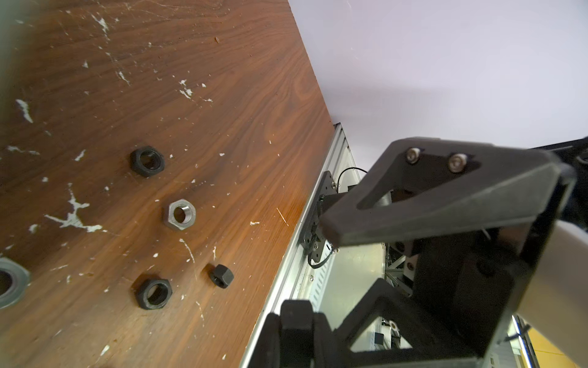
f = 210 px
the spot at <115, 345> camera range (millimeters) = 144
range the spot at <115, 345> to the spot at <488, 125> (millimeters) = 699
the spot at <237, 187> depth estimate (millimeters) = 254
distance from the spot at <237, 187> to the spot at <100, 295> (millimeters) = 149
Distance (the spot at <237, 292>, the spot at <273, 215>) (millimeters) = 109
the spot at <100, 295> depth estimate (millimeters) = 141
